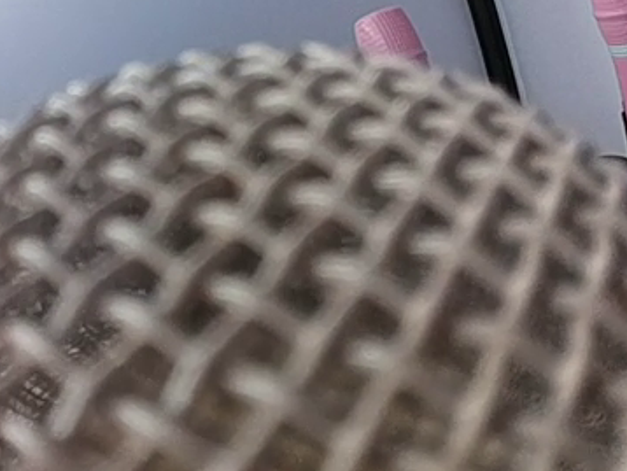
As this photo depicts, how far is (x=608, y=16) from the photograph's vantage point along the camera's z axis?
0.370 m

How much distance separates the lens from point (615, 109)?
2.220 ft

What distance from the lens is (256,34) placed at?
743 millimetres

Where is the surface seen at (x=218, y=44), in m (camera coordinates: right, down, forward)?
(-0.121, -0.242, 0.730)

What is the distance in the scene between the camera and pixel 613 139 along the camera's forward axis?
70.1 cm

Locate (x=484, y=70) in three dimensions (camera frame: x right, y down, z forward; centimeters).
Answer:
(26.3, -24.6, 86.8)

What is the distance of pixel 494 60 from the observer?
0.848 m

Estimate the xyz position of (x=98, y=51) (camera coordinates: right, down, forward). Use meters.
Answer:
(-0.264, -0.223, 0.682)

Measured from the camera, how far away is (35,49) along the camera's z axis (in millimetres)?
655

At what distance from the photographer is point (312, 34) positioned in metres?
0.767

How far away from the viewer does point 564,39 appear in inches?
28.07

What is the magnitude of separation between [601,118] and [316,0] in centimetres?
41.0

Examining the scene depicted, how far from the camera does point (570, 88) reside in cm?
74.3
